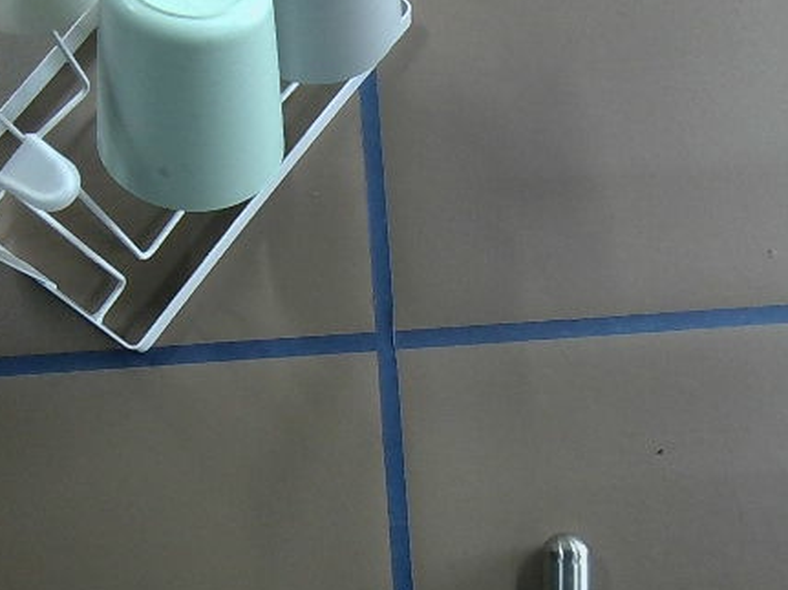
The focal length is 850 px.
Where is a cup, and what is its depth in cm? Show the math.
Position in the image: (189, 68)
Opposite edges: (99, 75), (278, 75)
Size in pixels = 278 - 99 = 179 px
Physical size: about 6.3 cm
Depth = focal length * physical size / size in pixels = 850 * 6.3 / 179 = 29.9 cm
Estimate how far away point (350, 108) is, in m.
0.442
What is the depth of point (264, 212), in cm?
43.5
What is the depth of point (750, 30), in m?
0.456
